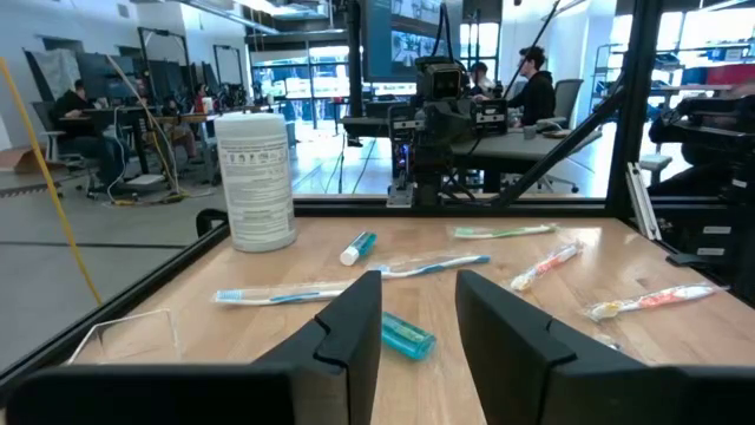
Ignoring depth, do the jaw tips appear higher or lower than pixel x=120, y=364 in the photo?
Higher.

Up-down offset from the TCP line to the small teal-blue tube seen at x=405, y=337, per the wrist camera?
Down: 17.8 centimeters.

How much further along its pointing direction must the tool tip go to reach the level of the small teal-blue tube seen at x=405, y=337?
20.8 centimeters.

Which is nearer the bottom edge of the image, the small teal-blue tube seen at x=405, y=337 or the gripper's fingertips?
The small teal-blue tube seen at x=405, y=337.

